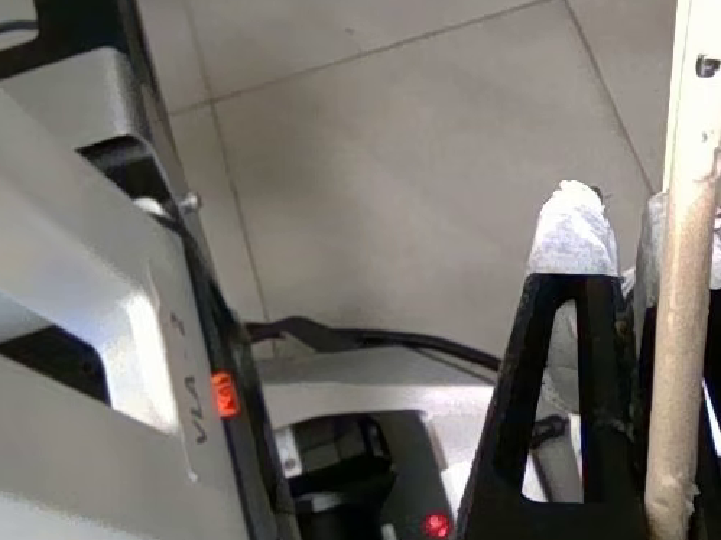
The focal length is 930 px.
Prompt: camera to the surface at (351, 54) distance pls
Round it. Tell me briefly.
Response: Close to 1.6 m.

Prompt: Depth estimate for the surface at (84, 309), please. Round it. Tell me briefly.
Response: About 0.4 m.

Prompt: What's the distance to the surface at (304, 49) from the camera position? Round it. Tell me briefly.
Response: Looks like 1.6 m.

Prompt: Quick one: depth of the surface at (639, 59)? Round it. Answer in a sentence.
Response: The camera is 1.5 m from the surface at (639, 59).

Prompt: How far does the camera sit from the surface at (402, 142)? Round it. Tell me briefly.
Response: Approximately 1.5 m.

